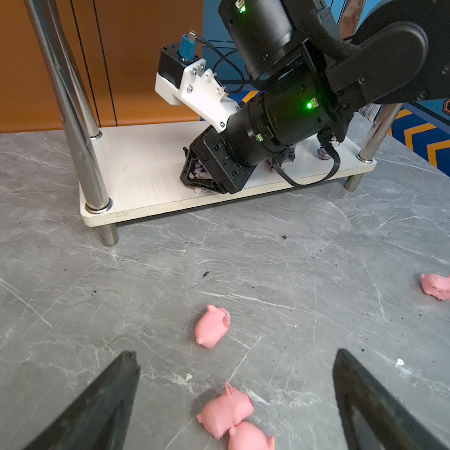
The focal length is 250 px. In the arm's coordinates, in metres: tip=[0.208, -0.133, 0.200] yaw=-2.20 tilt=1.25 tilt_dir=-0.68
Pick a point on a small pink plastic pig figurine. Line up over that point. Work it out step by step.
Small pink plastic pig figurine: at (230, 408)
Spot straight below the gripper: (199, 439)
Error right in the image ≈ 0.023 m
Error up in the image ≈ 0.018 m
Image right, in the arm's axes = (cos(yaw), sin(yaw)) = (cos(-2.20), sin(-2.20)) = (-0.589, -0.808)
Image up, in the arm's axes = (-sin(yaw), cos(yaw)) = (0.808, -0.589)
Move = error right × image right + error up × image up = 0.023 × (-0.589, -0.808) + 0.018 × (0.808, -0.589) = (0.001, -0.029) m
Target = tip + move = (0.208, -0.133) + (0.001, -0.029) = (0.209, -0.162) m
Distance to move = √(0.001² + (-0.029)²) = 0.029 m
Lined up to begin with (within 0.02 m)? 0.029 ≥ 0.02, so no
